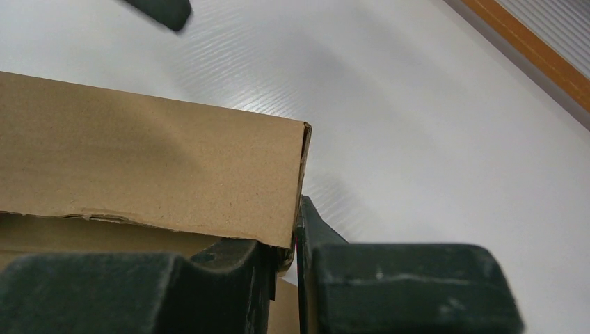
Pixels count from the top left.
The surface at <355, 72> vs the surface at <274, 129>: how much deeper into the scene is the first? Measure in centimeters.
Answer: 14.5 cm
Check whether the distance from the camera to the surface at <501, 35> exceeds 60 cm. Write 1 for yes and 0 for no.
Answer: 0
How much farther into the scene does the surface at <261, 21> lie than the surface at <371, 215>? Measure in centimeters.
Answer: 5.9 cm
